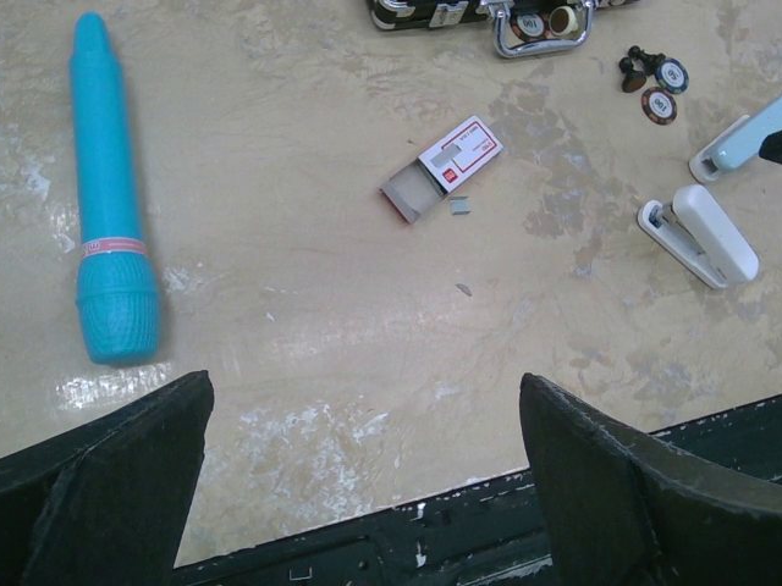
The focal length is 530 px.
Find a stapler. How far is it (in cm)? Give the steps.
Position in the image: (686, 225)
Edge pixels: (680, 260), (726, 215)
Size in pixels = sqrt((726 - 680)^2 + (260 - 215)^2) = 64 px
Real size ≈ 5.3 cm
Distance = focal length * real size / size in pixels = 530 * 5.3 / 64 = 43.9 cm
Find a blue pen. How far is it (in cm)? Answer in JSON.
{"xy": [117, 296], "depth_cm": 29.6}
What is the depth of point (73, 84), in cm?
33.1
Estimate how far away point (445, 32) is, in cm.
45.0
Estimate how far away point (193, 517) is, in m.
0.321
